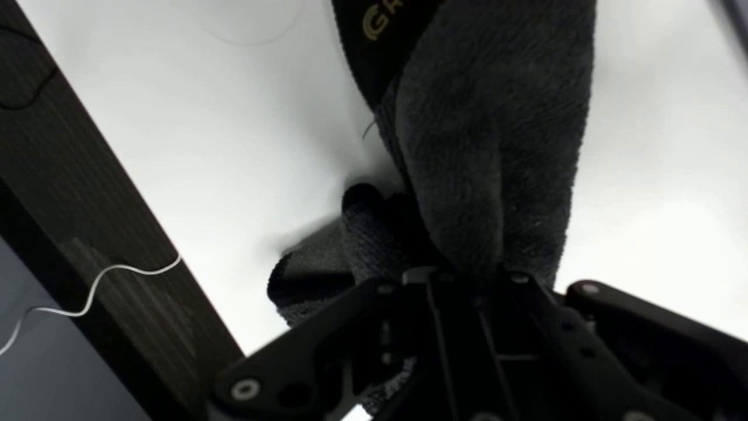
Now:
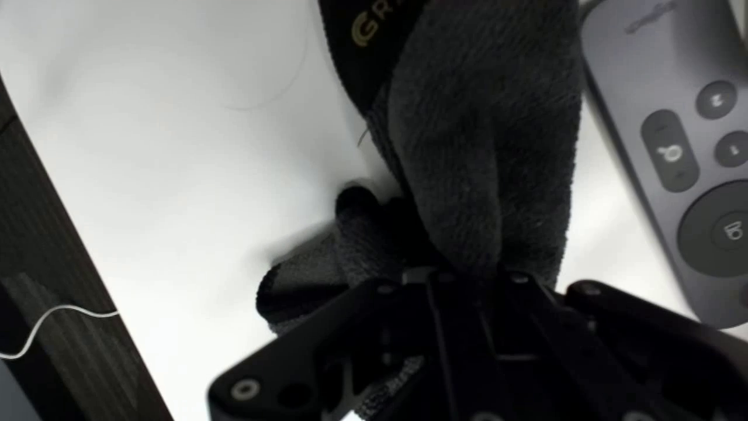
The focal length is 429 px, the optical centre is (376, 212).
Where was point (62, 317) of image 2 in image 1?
[116, 277]
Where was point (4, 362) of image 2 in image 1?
[70, 319]
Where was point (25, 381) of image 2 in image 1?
[91, 337]
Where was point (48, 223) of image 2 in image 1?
[90, 188]
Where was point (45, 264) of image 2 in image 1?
[93, 228]
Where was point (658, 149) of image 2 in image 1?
out of view
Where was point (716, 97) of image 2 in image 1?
out of view
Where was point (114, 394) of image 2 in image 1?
[173, 345]
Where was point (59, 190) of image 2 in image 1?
[61, 63]
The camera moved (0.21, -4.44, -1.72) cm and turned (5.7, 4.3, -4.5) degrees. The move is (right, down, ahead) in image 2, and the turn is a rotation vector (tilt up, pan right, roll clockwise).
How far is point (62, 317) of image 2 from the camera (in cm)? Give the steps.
Match in image 1: (116, 277)
Lens distortion: small
With the camera's turn undone = (116, 277) rotated by (-5.7, -4.3, 4.5) degrees = (58, 302)
Parallax in y = 302 − 317 = -15 px
Pixels from centre = 302 − 212 = 90 px
Depth = (focal length × move down − pixels from centre × move ahead) / parallax = (429 × (-4.44) − 90 × (-1.72)) / (-15) = (-1904.76 − (-154.8)) / (-15) = -1749.96 / (-15) = 116.7 cm
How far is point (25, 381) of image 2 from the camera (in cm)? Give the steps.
Match in image 1: (91, 337)
Lens distortion: small
With the camera's turn undone = (91, 337) rotated by (-5.7, -4.3, 4.5) degrees = (19, 367)
Parallax in y = 367 − 381 = -14 px
Pixels from centre = 367 − 212 = 155 px
Depth = (focal length × move down − pixels from centre × move ahead) / parallax = (429 × (-4.44) − 155 × (-1.72)) / (-14) = (-1904.76 − (-266.6)) / (-14) = -1638.16 / (-14) = 117.0 cm
